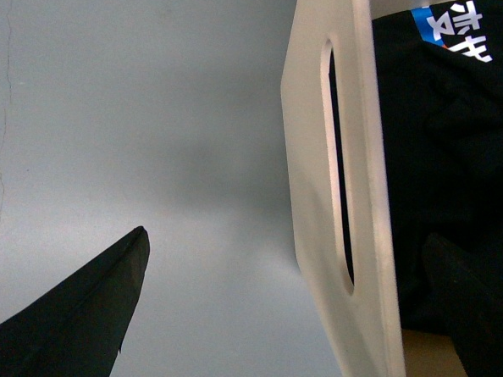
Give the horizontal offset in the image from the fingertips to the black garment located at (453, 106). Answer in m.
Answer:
0.133 meters right
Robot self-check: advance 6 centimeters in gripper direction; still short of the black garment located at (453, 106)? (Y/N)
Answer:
Y
